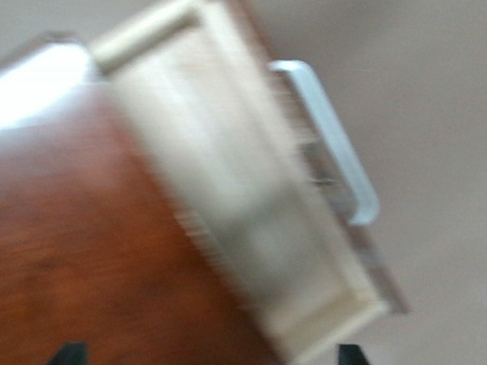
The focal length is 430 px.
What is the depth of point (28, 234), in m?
0.29
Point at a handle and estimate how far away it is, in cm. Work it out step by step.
Pixel: (303, 77)
Endpoints: (288, 61), (370, 222)
Span in pixels = √((370 − 288)² + (222 − 61)²) = 181 px
True span ≈ 16.5 cm
Depth = focal length × true span ÷ span in pixels = 430 × 16.5 ÷ 181 = 39.2 cm
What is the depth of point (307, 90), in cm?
36.7
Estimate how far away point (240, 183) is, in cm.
44.2
